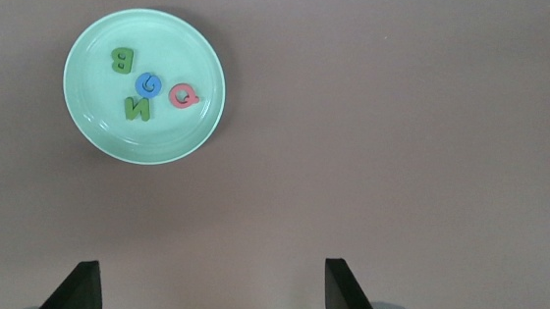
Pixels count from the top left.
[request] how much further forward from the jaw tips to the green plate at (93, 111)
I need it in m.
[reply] 0.338
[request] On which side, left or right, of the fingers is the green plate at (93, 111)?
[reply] left
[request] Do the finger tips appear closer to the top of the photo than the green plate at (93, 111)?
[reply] no
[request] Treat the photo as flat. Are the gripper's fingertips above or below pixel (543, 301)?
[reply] above
